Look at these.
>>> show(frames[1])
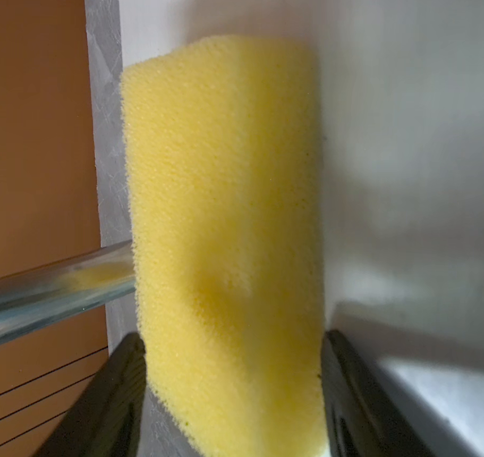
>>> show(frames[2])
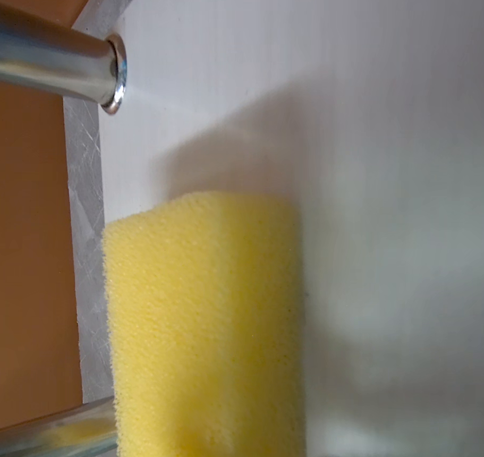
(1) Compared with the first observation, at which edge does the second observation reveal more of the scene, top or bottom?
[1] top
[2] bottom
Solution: 1
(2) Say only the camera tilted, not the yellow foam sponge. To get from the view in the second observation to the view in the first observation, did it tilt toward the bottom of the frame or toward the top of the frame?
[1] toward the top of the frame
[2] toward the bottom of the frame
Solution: 2
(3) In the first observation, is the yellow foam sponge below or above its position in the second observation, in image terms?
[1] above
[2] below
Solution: 1
